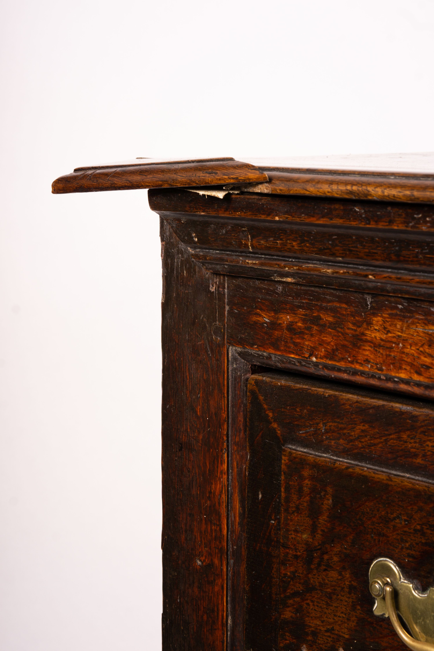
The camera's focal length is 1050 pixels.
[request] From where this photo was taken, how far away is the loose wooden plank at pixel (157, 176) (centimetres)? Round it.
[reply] Roughly 76cm.
